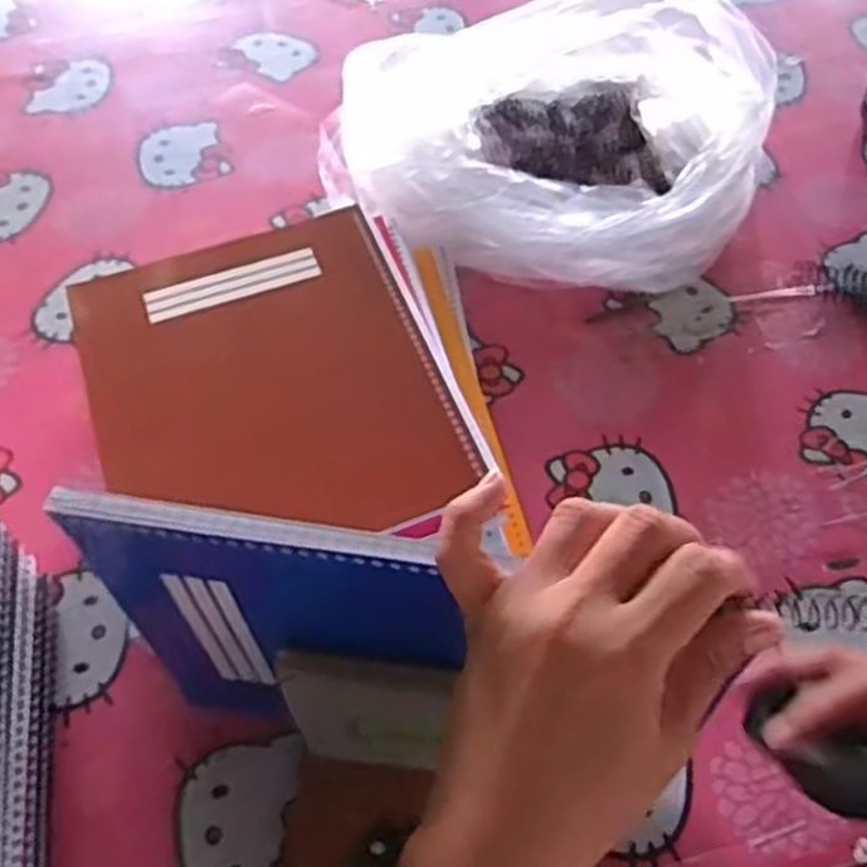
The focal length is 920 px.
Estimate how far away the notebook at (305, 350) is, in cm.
56.6
